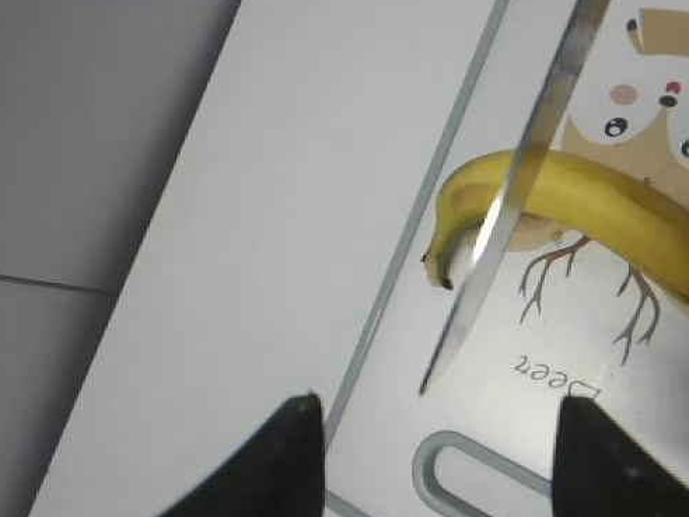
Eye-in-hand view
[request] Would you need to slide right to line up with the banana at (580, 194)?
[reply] yes
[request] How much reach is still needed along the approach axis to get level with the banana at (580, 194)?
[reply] about 20.8 cm
